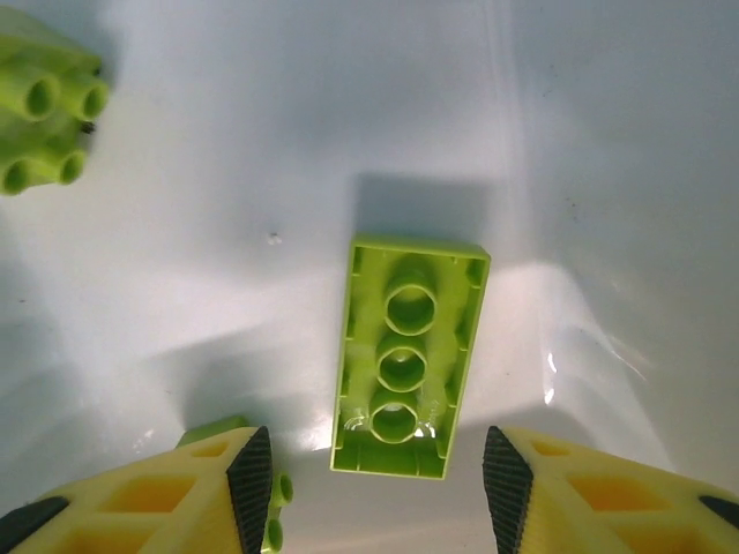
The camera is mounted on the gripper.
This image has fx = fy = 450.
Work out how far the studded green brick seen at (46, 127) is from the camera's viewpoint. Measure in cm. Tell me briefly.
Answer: That's 9.1cm.
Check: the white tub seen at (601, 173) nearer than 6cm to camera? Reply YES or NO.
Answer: NO
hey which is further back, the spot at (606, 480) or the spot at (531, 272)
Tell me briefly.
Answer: The spot at (531, 272) is the farther one.
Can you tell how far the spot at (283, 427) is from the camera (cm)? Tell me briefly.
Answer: I'd estimate 13.4cm.
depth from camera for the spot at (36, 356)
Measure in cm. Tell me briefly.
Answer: Estimated at 12.0cm.
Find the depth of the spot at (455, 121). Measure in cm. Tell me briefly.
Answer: About 10.4cm from the camera.
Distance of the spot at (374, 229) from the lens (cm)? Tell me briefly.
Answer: Around 11.3cm.
